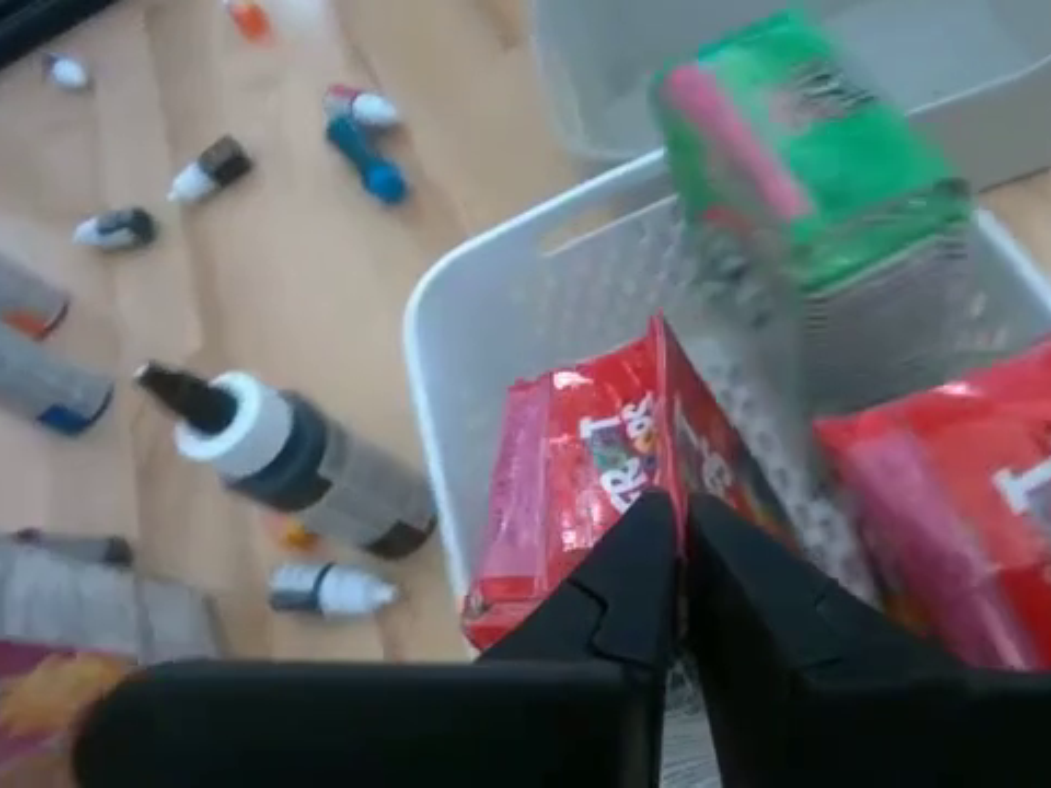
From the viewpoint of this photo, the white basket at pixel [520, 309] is two hundred thirty-two millimetres away.
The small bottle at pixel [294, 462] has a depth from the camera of two hundred seven millimetres.
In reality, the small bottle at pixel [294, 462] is thirty-two millimetres wide.
